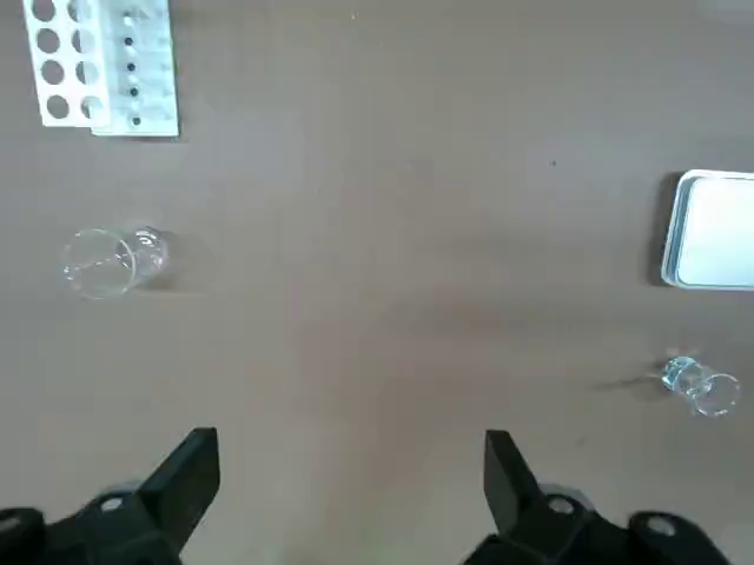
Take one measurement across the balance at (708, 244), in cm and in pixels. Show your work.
Physical span ≈ 14.9 cm
Opposite edges: (707, 288), (710, 170)
Span in the image = √((710 - 707)² + (288 - 170)²) = 118 px
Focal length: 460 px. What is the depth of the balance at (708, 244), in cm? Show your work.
Depth = focal length × physical span / span in the image = 460 × 14.9 / 118 = 58.1 cm
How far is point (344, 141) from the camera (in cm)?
56.7
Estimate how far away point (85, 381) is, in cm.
62.3
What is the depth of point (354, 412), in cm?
64.4
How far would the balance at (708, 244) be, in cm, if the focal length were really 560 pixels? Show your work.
Depth = focal length × physical span / span in the image = 560 × 14.9 / 118 = 70.7 cm
